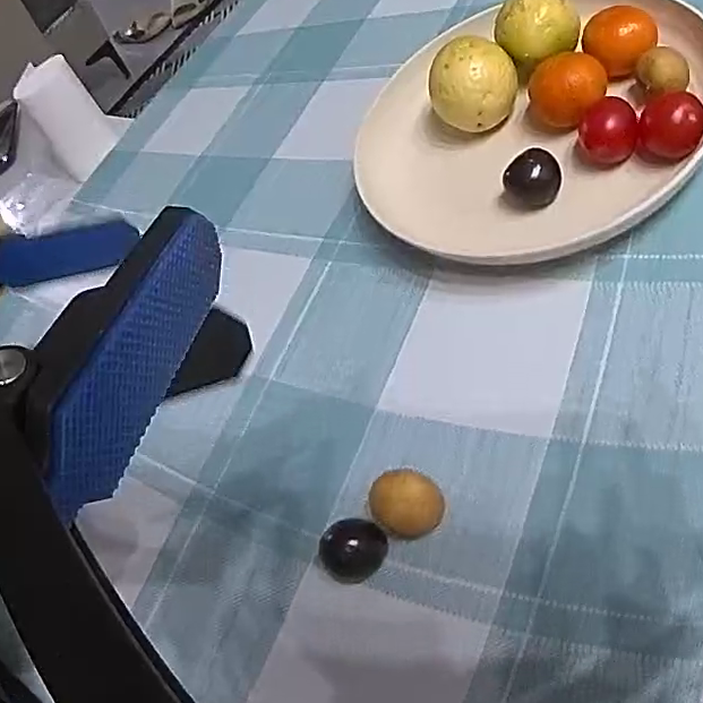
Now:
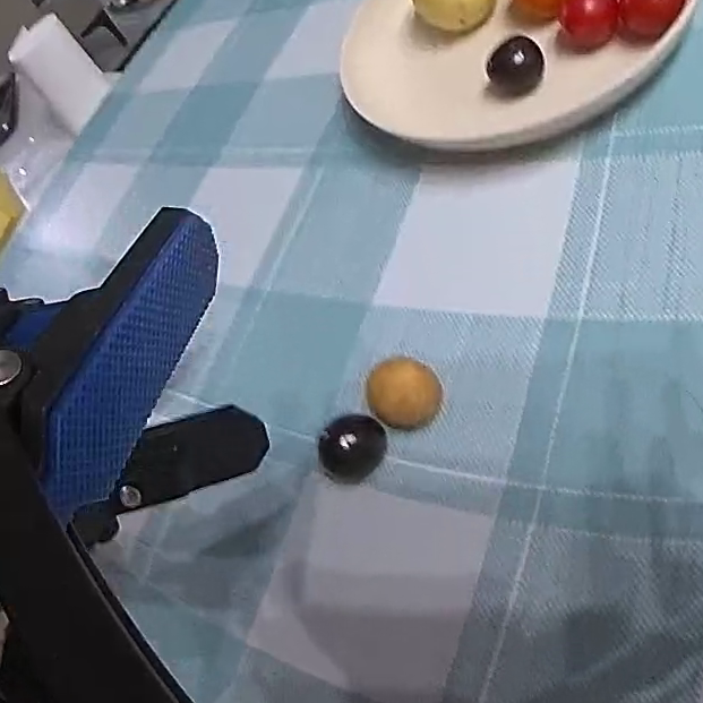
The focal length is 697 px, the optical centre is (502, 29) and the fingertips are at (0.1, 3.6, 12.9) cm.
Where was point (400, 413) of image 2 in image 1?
[403, 524]
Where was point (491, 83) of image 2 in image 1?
[506, 192]
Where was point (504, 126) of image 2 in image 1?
[518, 244]
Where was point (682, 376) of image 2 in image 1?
[680, 502]
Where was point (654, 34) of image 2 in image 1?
[674, 158]
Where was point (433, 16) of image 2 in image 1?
[450, 117]
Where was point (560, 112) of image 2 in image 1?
[576, 238]
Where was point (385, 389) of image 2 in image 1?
[389, 500]
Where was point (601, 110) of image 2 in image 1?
[616, 233]
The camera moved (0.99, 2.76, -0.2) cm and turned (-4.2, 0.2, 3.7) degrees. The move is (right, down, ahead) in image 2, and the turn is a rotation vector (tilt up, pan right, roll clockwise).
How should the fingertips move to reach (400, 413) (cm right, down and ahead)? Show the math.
In image 1: (403, 524)
Lens distortion: too large to triangulate
Estimated depth ≈ 20.4 cm
Right of the camera ≈ -3.4 cm
Down from the camera ≈ 12.7 cm
Offset = (right, down, depth) - fingertips = (-3.4, 12.7, 20.4) - (0.1, 3.6, 12.9) = (-3.5, 9.1, 7.5) cm
Would the fingertips close on that exact spot? no
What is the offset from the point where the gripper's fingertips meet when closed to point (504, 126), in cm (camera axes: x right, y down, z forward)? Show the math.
In image 1: (518, 244)
Lens distortion: too large to triangulate
Estimated depth ≈ 28.2 cm
Right of the camera = (x - centre x) * depth / focal length = (504 - 502) * 28.2 / 697 = 0.1 cm
Down from the camera = (y - centre y) * depth / focal length = (126 - 29) * 28.2 / 697 = 3.9 cm
Offset = (right, down, depth) - fingertips = (0.1, 3.9, 28.2) - (0.1, 3.6, 12.9) = (0.0, 0.3, 15.3) cm
Would the fingertips close on that exact spot? no
